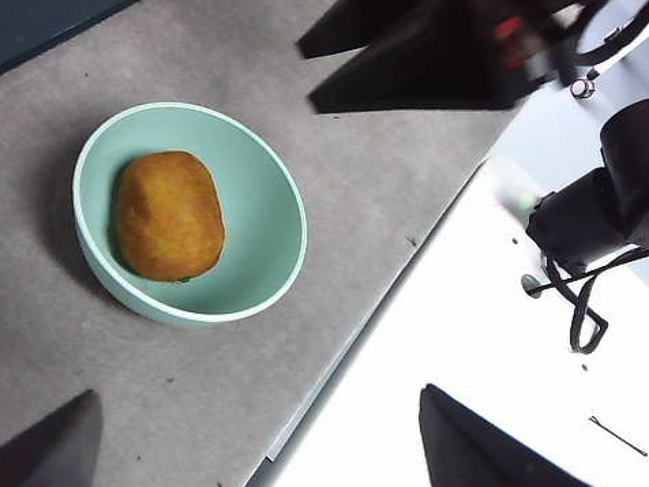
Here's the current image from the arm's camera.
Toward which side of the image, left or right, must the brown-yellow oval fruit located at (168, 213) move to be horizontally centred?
Right
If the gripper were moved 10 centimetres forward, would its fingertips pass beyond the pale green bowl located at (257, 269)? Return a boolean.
False
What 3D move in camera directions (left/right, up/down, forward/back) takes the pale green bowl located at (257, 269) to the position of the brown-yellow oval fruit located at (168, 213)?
4.3 centimetres to the left, then 2.8 centimetres up, then 3.2 centimetres back
